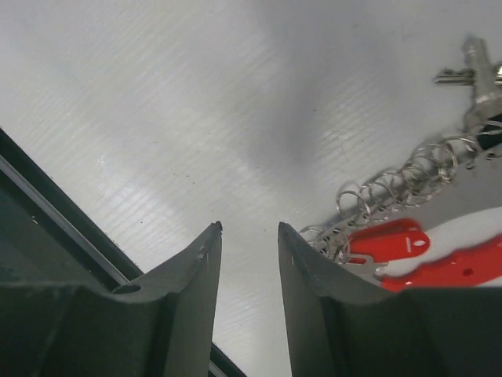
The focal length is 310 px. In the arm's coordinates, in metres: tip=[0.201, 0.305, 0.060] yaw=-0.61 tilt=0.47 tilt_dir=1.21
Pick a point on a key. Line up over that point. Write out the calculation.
Key: at (487, 109)
Where the gripper would land: (259, 188)
Error right in the image ≈ 0.119 m
Error up in the image ≈ 0.050 m
Image right, in the arm's axes = (cos(yaw), sin(yaw)) = (cos(-0.61), sin(-0.61)) = (0.820, -0.573)
Image up, in the arm's axes = (-sin(yaw), cos(yaw)) = (0.573, 0.820)
Move = error right · image right + error up · image up = 0.119 · (0.820, -0.573) + 0.050 · (0.573, 0.820) = (0.126, -0.027) m
Goal = tip + move = (0.201, 0.305) + (0.126, -0.027) = (0.327, 0.278) m
Length of the move = √(0.126² + (-0.027)²) = 0.129 m
Already lined up (within 0.02 m)? 0.129 ≥ 0.02, so no
